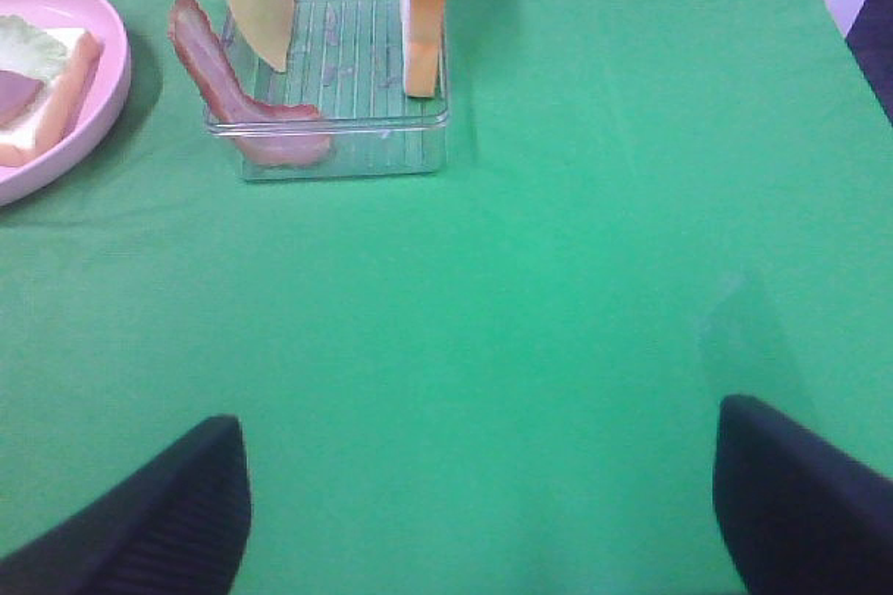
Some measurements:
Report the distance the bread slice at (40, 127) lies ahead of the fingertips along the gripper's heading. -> 33.6 cm
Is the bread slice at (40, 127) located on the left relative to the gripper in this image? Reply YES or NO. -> YES
